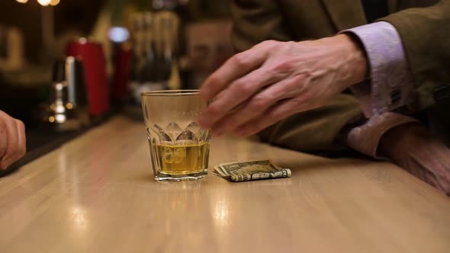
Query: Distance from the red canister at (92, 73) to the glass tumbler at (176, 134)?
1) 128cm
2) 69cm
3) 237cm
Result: 2
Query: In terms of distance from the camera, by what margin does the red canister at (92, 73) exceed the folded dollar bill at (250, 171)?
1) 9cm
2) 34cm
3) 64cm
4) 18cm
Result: 3
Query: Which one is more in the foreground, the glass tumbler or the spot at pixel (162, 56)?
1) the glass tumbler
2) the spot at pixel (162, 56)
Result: 1
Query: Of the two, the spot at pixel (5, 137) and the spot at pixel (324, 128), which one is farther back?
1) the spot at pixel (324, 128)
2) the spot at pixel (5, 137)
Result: 1
